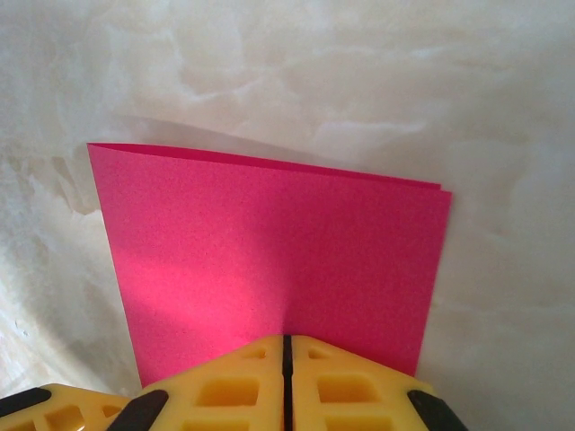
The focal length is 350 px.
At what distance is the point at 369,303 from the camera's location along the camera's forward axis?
7.7 cm

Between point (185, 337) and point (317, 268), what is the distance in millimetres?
57

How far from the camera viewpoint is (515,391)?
67 mm

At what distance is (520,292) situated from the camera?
0.062 m

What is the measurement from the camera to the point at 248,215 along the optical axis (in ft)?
0.280

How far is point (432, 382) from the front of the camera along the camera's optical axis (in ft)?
0.248

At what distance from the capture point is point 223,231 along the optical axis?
0.298 feet

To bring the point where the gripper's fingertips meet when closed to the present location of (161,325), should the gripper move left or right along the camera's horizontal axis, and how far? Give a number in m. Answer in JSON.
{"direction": "left", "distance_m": 0.043}

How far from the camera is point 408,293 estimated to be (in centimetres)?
7.2

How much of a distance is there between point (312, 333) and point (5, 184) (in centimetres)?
15.6

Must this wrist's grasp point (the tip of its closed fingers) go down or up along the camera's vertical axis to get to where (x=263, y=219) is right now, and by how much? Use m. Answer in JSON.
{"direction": "up", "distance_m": 0.035}

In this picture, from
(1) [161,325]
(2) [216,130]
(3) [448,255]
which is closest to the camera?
(3) [448,255]

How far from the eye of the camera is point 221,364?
2.91 inches

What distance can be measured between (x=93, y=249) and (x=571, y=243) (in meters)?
0.142

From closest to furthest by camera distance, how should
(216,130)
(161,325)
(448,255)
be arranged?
(448,255) < (216,130) < (161,325)

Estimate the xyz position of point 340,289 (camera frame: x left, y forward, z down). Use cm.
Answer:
(-1.2, 7.9, 1.6)

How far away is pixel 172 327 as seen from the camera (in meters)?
0.114

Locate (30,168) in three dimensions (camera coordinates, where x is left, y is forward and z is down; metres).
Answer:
(0.104, 0.142, -0.021)

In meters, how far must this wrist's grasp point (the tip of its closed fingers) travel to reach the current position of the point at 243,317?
0.016

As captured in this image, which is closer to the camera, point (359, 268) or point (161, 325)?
point (359, 268)

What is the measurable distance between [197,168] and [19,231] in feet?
0.419

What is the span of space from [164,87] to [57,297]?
0.122 meters

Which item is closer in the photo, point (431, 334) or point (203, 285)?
point (431, 334)

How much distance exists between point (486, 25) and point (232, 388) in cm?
7.9

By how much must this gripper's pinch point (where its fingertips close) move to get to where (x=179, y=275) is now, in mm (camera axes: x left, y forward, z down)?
(33, 11, -19)

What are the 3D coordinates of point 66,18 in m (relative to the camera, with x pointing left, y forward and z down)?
(0.067, 0.105, -0.061)

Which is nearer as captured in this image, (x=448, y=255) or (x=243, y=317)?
(x=448, y=255)
